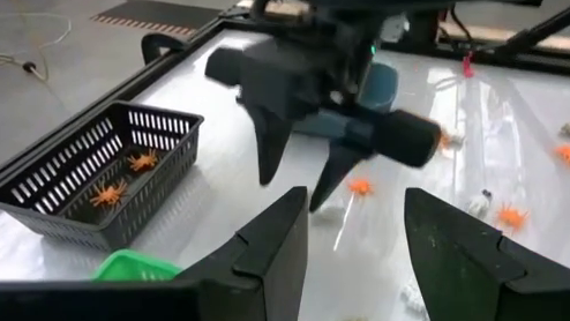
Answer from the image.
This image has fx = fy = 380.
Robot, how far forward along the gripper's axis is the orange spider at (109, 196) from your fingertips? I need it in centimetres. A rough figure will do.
That'd be 22 cm.

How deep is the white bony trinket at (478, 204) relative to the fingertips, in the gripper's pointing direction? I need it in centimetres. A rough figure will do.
22 cm ahead.

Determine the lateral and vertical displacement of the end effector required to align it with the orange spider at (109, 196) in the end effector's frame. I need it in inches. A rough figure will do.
It's 9 in left and 5 in down.

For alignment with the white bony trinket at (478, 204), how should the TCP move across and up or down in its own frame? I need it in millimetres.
Move 136 mm right and 125 mm down.

